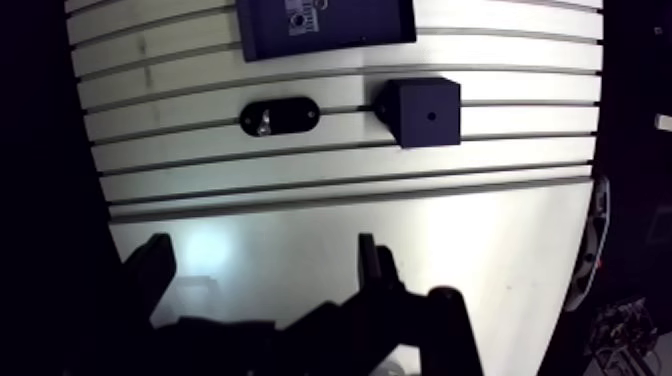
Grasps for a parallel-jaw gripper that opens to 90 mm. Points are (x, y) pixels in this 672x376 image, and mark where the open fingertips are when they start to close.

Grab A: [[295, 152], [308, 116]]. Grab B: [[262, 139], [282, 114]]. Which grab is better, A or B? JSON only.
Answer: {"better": "B", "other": "misses"}

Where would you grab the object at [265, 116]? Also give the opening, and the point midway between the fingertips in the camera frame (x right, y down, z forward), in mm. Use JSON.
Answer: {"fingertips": [[267, 144], [281, 107]], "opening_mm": 52, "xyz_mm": [-73, -91, 476]}

